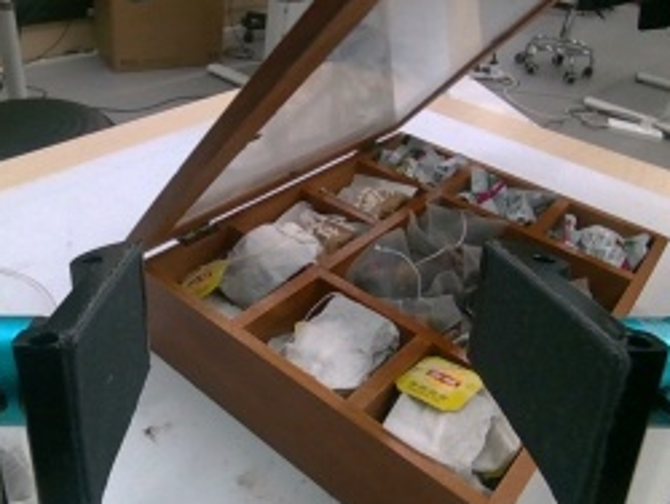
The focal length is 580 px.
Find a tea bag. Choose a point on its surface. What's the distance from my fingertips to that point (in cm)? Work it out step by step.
Where the fingertips would meet: pixel (310, 314), depth ≈ 11.4 cm
Tea bag: pixel (341, 344), depth ≈ 25.5 cm
Ahead = object depth - fingertip depth = 25.5 - 11.4 = 14.1 cm
Right of the fingertips ≈ 2.6 cm
Down from the fingertips ≈ 2.2 cm
Total distance = sqrt(ahead^2 + right^2 + down^2) = sqrt(14.1^2 + 2.6^2 + 2.2^2) = 14.5 cm
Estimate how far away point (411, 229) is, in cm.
33.8
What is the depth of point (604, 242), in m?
0.346
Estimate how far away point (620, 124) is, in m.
2.639
